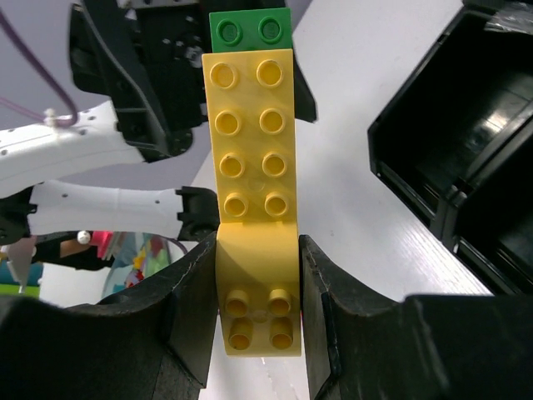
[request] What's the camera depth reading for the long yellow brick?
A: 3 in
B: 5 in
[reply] B
